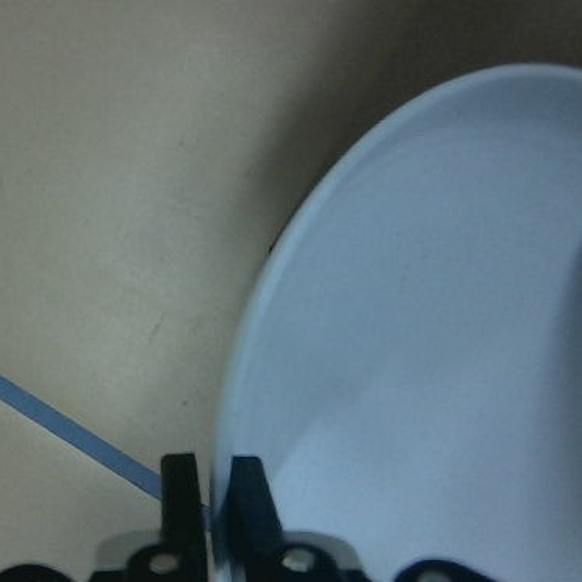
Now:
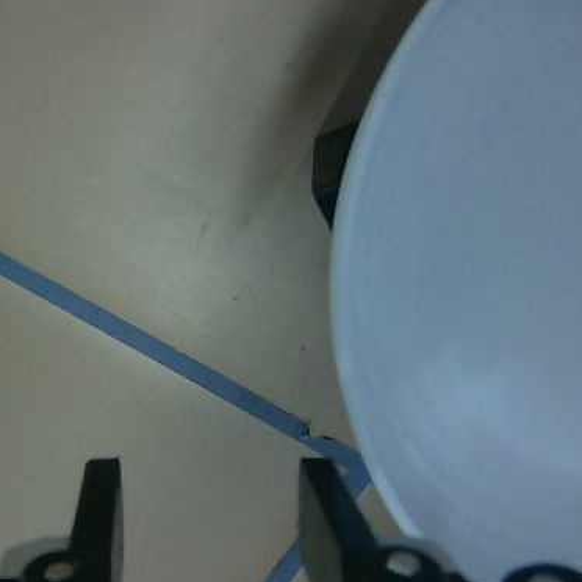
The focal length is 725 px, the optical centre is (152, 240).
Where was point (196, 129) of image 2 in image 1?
[152, 229]
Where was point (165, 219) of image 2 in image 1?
[116, 318]
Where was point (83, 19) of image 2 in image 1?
[44, 113]
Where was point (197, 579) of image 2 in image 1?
out of view
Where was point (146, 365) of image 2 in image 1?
[89, 466]
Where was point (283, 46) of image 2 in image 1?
[244, 154]
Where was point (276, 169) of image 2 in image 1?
[231, 275]
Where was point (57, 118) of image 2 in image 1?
[11, 208]
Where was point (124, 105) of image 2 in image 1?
[81, 200]
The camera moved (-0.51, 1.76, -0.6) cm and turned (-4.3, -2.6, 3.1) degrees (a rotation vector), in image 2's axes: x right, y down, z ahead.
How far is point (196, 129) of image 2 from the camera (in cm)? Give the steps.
In image 1: (152, 229)
Lens distortion: small
With the camera's turn undone = (152, 229) rotated by (4.3, 2.6, -3.1) degrees = (183, 174)
Parallax in y = 174 - 129 = 45 px
Pixels from centre = 174 - 240 = -66 px
Depth = (focal length · move down - pixels from centre · move ahead) / parallax = (725 · 1.76 - (-66) · (-0.6)) / 45 = (1276 - 39.6) / 45 = 1236.4 / 45 = 27.5 cm
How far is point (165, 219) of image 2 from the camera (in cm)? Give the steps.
In image 1: (116, 318)
Lens distortion: small
With the camera's turn undone = (116, 318) rotated by (4.3, 2.6, -3.1) degrees = (152, 264)
Parallax in y = 264 - 219 = 45 px
Pixels from centre = 264 - 240 = 24 px
Depth = (focal length · move down - pixels from centre · move ahead) / parallax = (725 · 1.76 - 24 · (-0.6)) / 45 = (1276 - (-14.4)) / 45 = 1290.4 / 45 = 28.7 cm
